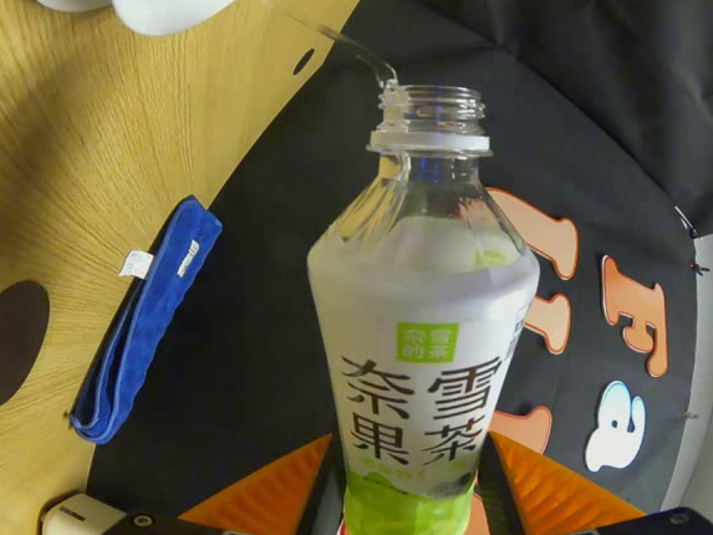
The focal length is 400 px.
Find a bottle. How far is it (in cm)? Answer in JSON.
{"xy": [423, 263], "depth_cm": 7.7}
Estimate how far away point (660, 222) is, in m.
1.05
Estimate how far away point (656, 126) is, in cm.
86.7
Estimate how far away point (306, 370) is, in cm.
50.6
